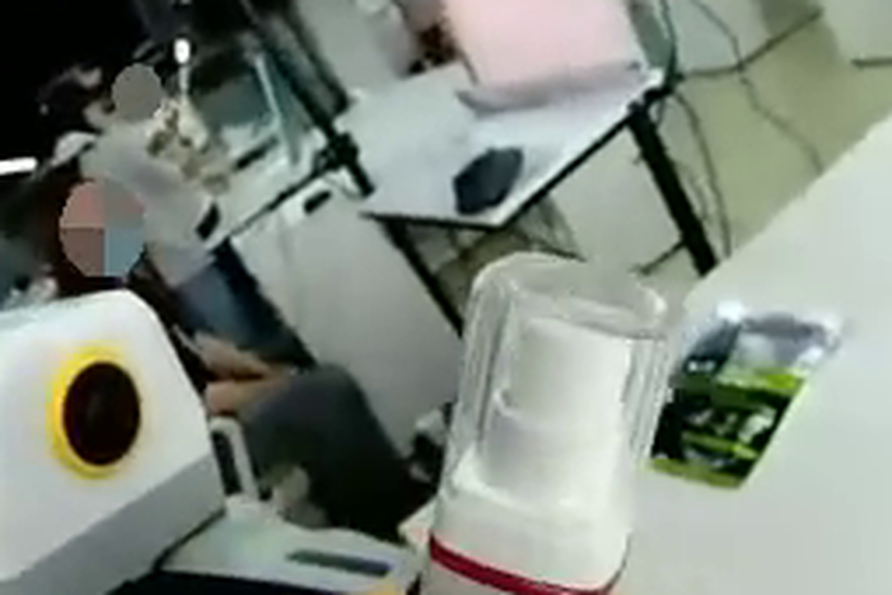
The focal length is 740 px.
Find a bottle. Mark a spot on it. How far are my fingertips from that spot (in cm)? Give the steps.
Where the fingertips would meet: pixel (566, 576), depth ≈ 12.8 cm
Bottle: pixel (564, 383), depth ≈ 9.8 cm
Ahead = object depth − fingertip depth = 9.8 − 12.8 = -3.0 cm
Right of the fingertips ≈ -0.3 cm
Down from the fingertips ≈ -4.1 cm
Total distance = √(ahead² + right² + down²) = √((-3.0)² + (-0.3)² + (-4.1)²) = 5.1 cm
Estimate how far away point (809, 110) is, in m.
2.77
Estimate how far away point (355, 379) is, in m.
1.71
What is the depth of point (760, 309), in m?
0.54
